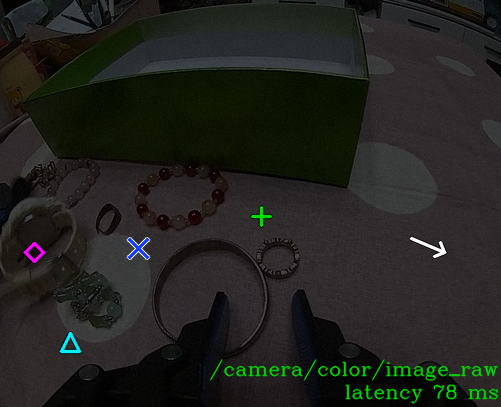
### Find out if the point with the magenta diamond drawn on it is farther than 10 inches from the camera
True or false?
False.

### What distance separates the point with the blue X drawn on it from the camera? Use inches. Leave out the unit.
6.0

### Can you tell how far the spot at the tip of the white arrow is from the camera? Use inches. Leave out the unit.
5.1

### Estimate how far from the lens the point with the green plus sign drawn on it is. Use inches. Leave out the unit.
6.2

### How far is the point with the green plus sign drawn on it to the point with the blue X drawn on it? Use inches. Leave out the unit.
2.9

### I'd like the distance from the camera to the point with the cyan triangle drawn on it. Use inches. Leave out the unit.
4.6

